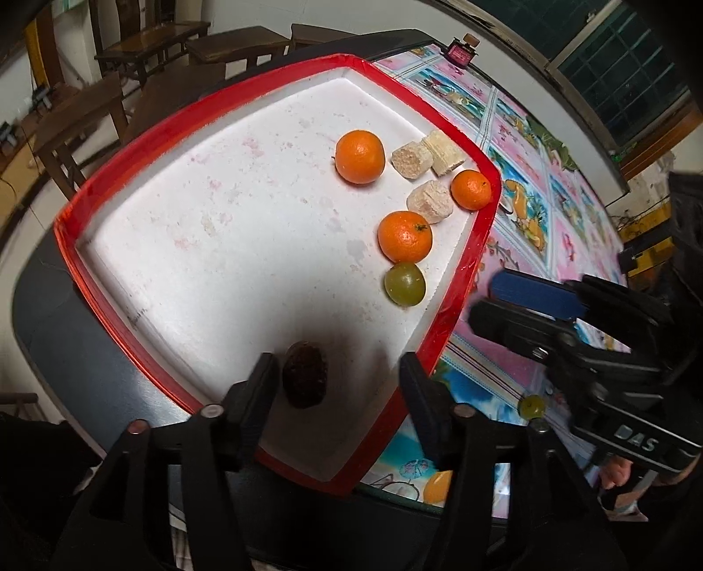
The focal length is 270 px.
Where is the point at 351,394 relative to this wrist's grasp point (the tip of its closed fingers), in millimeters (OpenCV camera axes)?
(8, 23, 8)

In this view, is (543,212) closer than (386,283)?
No

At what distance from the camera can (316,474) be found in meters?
0.12

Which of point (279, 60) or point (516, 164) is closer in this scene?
point (279, 60)

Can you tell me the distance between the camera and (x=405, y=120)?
0.23 meters

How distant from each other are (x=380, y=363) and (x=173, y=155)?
0.18 metres

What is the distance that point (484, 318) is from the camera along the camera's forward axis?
0.351 ft

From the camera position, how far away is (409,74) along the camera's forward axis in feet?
0.97

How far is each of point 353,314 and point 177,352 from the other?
0.10 meters

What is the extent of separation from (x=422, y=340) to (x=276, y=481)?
0.380 ft

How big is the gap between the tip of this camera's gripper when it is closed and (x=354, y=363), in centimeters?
1.8

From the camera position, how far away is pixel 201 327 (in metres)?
0.12

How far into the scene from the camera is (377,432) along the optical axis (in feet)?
0.39

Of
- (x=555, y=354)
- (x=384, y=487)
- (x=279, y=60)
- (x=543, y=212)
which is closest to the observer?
(x=555, y=354)

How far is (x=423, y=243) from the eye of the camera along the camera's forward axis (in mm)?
152

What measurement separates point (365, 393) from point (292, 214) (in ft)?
0.37

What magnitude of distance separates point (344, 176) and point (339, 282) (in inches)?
2.75

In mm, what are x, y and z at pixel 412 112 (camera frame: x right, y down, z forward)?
(76, -178, 225)

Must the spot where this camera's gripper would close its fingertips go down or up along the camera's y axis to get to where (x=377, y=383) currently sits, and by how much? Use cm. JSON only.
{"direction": "down", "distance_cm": 1.9}

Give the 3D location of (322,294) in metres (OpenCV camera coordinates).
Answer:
(-0.008, 0.004, 0.149)

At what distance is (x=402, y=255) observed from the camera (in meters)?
0.15

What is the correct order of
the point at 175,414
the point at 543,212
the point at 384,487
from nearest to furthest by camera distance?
the point at 175,414 < the point at 384,487 < the point at 543,212

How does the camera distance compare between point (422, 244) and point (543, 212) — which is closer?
point (422, 244)

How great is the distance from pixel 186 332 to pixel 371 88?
277 millimetres

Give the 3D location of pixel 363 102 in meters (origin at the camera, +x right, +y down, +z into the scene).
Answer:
(0.025, -0.182, 0.220)

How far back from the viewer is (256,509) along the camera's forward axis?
0.341ft

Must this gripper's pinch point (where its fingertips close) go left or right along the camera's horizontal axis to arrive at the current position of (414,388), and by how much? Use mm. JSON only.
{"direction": "right", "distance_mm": 29}
